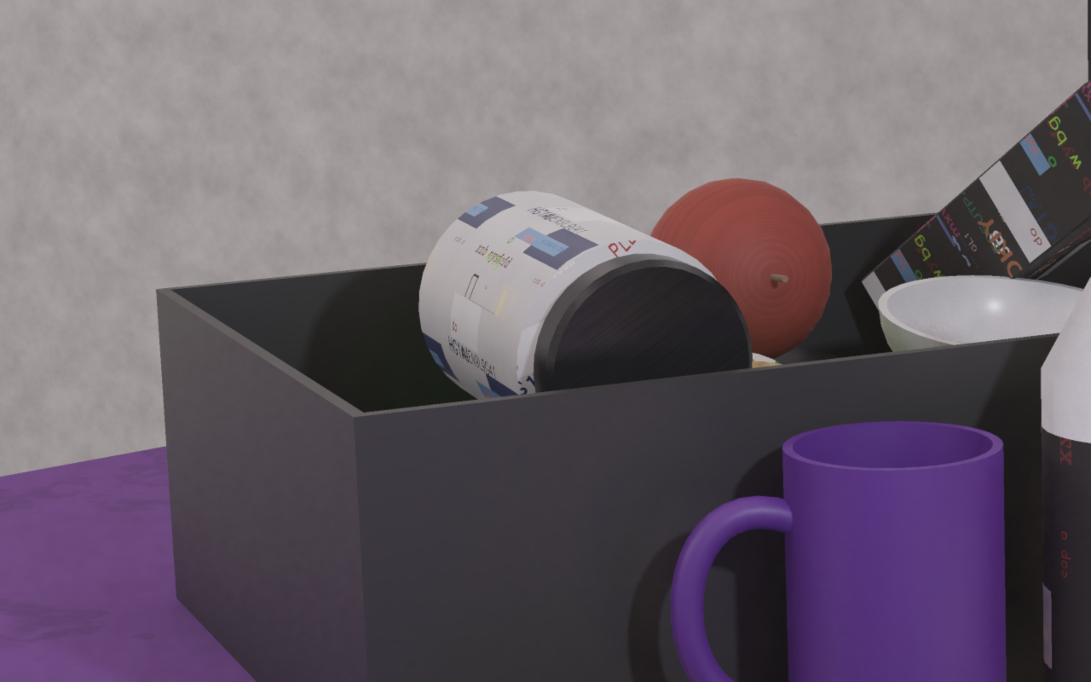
please estimate depth for the jar at x=569, y=302
Answer: Roughly 92.2 centimeters
Pixel x=1049, y=276 and pixel x=744, y=393: which of them is farther from the lens?
Answer: Pixel x=1049, y=276
Determine whether pixel x=749, y=501 is located at a distance greater than 200 centimeters from the camera. True or false?
Answer: False
In this image, which is closer: pixel x=4, y=327 or pixel x=233, y=363?
Answer: Pixel x=233, y=363
what's the real distance pixel x=334, y=361 to the jar at x=569, y=302
Answer: Roughly 23.6 centimeters
